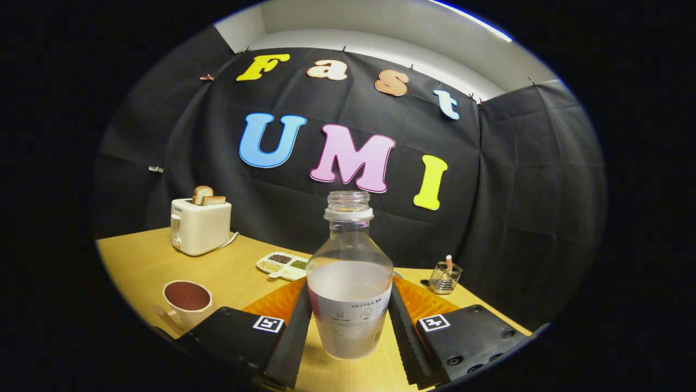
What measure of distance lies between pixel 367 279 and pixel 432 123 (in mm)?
993

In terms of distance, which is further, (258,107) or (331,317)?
(258,107)

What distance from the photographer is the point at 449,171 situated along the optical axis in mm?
820

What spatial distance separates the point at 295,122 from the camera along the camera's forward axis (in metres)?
0.727

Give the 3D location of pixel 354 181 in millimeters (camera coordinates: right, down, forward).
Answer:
(7, -106, 764)

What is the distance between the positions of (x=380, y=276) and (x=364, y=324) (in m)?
0.046

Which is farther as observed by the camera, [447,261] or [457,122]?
[457,122]

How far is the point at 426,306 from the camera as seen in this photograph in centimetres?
8.6

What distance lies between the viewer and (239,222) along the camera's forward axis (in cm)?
71.3

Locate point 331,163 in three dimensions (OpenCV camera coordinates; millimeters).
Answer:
(-89, -196, 752)

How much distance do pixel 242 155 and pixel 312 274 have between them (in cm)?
83.4

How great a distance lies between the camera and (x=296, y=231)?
0.743 m

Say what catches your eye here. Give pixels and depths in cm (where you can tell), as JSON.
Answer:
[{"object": "bottle", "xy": [350, 282], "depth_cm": 9.7}, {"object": "worktop", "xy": [136, 261]}, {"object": "cup", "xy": [186, 302]}]

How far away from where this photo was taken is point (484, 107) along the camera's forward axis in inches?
32.33

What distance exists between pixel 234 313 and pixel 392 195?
77.2cm

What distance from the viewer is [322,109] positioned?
74.1cm

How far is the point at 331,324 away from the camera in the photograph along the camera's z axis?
99 millimetres

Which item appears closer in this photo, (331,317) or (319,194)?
(331,317)
